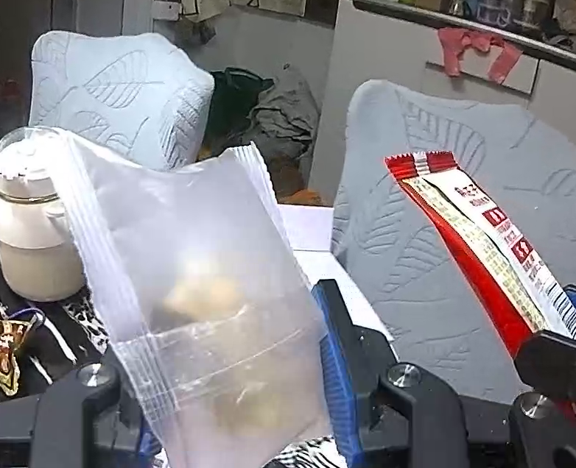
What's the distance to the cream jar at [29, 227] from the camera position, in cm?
about 34.4 centimeters
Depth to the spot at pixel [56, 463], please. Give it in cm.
about 5.7 centimeters
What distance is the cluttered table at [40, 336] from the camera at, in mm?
about 366 millimeters
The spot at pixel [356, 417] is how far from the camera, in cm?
about 7.9 centimeters
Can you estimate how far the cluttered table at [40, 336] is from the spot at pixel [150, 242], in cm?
about 35.7 centimeters
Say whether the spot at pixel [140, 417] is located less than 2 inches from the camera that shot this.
no
